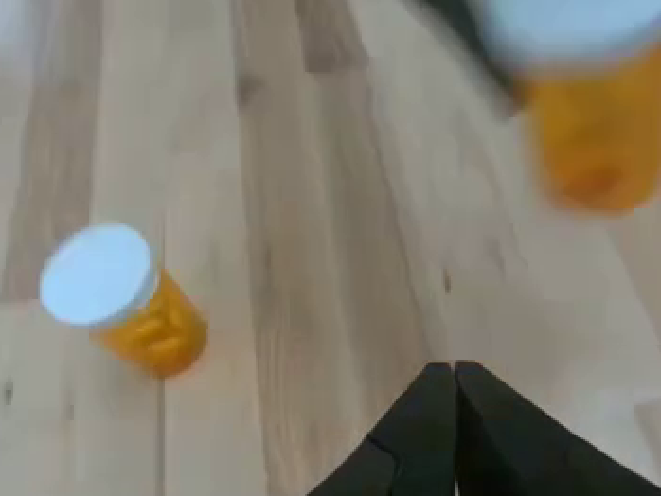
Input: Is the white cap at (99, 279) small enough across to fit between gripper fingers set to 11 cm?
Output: yes
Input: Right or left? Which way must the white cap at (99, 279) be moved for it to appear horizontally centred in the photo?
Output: right
